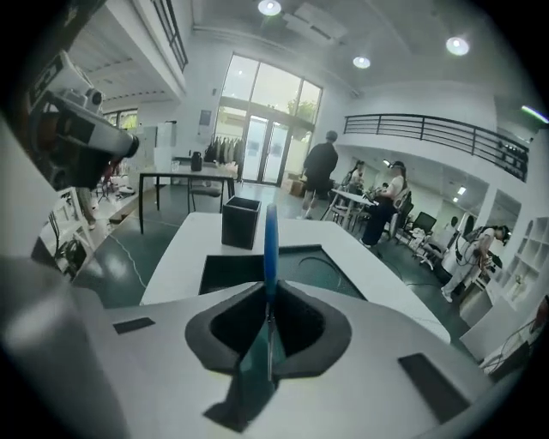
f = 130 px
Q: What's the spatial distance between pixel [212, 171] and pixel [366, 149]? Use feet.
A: roughly 17 feet
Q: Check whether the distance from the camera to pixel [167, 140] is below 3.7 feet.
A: no
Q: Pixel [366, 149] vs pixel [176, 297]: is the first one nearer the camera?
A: no
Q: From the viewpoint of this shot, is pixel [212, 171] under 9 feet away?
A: yes
